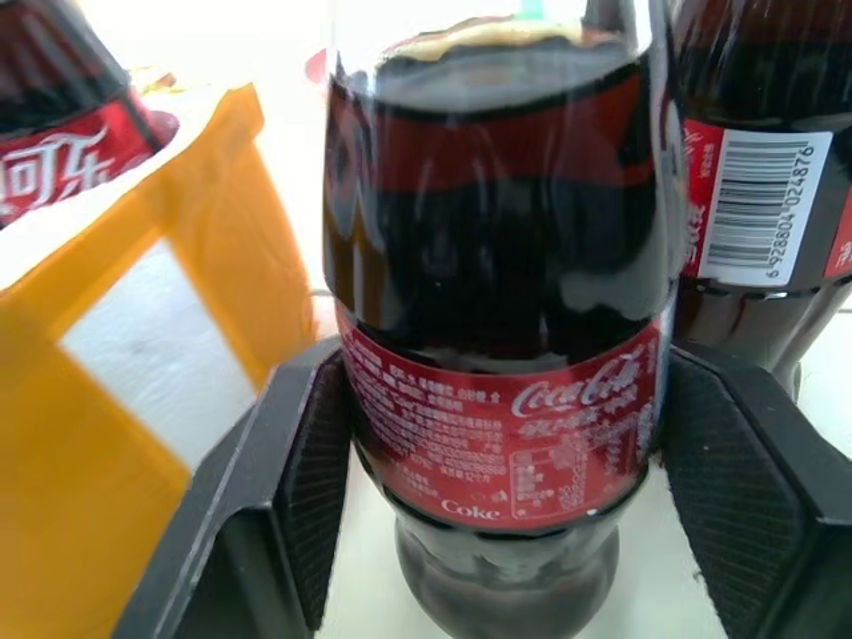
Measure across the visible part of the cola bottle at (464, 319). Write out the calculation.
Actual size ≈ 4.5 cm
Opposite edges: (338, 319), (671, 319)
Size in pixels = 671 − 338 = 333 px
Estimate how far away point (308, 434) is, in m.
0.066
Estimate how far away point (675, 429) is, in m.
0.080
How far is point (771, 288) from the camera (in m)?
0.111
